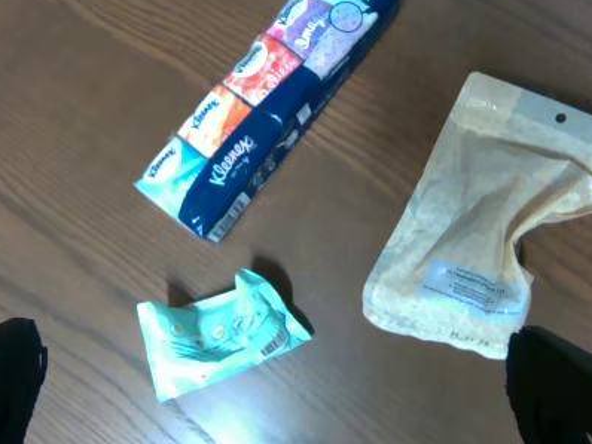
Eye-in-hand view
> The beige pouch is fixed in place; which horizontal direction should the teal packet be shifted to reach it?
right
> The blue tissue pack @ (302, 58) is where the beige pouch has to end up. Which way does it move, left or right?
left
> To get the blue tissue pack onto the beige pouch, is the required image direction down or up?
down
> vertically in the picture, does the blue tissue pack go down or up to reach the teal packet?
down
